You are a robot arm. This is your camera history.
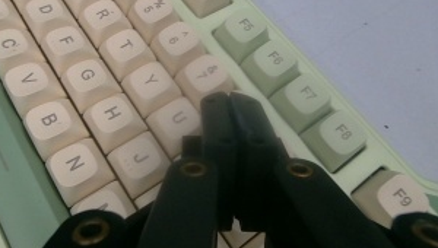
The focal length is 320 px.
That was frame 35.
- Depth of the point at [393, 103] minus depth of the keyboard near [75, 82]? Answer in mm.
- Roughly 67 millimeters.
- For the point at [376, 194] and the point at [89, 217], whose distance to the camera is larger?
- The point at [376, 194].
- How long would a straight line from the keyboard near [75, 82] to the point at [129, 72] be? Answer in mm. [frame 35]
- Roughly 20 millimeters.
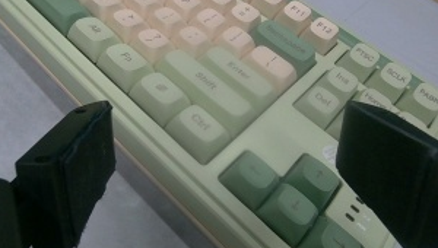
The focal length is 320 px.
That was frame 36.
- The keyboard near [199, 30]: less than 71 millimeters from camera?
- No.
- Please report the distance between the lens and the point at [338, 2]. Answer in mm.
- Roughly 299 millimeters.
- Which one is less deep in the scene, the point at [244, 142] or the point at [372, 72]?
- The point at [244, 142].
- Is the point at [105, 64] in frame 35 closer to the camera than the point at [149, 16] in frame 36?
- Yes.
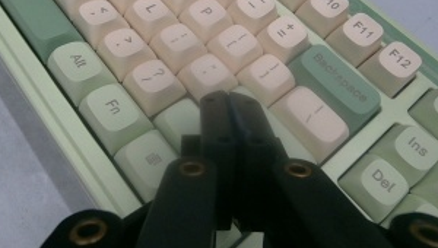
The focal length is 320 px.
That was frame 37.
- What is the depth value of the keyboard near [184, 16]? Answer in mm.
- Roughly 133 millimeters.
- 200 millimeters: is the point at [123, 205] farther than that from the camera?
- No.
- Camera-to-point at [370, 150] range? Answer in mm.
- Roughly 122 millimeters.
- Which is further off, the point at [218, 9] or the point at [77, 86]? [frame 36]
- The point at [218, 9].
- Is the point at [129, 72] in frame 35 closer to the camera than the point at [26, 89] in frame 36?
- Yes.
